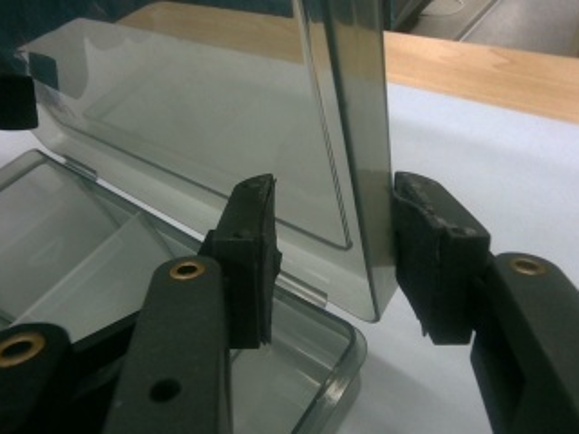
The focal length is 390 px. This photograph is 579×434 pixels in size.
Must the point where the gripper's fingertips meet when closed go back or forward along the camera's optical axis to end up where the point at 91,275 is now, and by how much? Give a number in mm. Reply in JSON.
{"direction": "forward", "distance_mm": 33}

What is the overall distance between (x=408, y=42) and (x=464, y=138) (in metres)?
0.159

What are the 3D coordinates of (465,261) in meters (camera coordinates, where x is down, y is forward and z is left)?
(0.008, 0.073, -0.033)

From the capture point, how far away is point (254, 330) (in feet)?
0.252

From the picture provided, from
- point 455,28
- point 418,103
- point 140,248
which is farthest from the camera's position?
point 455,28

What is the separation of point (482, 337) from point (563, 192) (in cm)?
13.1

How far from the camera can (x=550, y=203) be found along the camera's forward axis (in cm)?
16.5

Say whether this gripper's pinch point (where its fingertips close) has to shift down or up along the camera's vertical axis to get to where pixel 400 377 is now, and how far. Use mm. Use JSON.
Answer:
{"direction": "down", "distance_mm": 49}

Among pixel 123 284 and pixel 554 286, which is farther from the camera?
pixel 123 284

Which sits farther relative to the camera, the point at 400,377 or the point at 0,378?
the point at 400,377

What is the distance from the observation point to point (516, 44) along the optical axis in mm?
1341

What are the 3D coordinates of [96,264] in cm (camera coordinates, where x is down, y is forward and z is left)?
(1.7, 14.5, 7.0)

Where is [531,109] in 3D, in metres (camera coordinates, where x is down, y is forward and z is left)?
(-0.067, 0.239, -0.151)

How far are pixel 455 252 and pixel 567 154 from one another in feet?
0.501

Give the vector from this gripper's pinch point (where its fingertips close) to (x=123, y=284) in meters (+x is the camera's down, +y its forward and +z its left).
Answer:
(0.020, 0.046, 0.079)

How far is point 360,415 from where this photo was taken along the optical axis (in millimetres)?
129

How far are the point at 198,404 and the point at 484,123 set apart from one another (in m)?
0.210

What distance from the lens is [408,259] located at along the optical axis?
89 mm

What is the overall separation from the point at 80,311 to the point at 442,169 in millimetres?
169

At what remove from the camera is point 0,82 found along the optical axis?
6.35 inches

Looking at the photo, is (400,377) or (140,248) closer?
(400,377)

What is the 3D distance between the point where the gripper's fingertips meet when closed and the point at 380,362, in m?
0.057

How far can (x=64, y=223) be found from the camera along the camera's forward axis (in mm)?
181

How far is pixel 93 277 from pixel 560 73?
300mm

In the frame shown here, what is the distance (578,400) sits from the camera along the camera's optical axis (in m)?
0.045

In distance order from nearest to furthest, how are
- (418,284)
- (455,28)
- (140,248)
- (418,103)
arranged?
(418,284) < (140,248) < (418,103) < (455,28)

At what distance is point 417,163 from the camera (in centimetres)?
19.8
